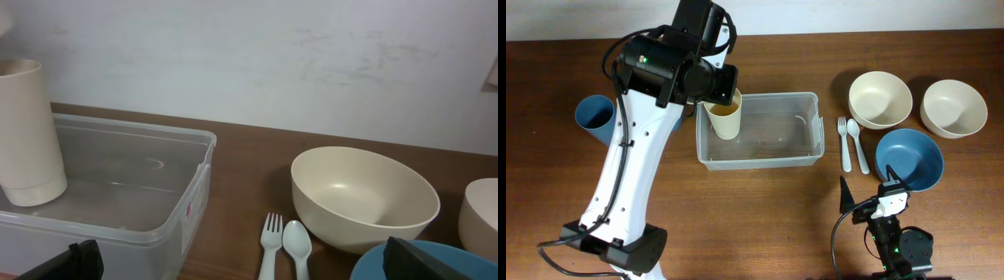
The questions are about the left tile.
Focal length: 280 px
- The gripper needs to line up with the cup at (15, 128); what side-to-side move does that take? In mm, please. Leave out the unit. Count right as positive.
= -248
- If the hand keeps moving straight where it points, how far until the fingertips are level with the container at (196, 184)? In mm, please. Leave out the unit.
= 162
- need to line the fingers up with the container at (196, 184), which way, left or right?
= left
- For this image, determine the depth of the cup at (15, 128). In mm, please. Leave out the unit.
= 309
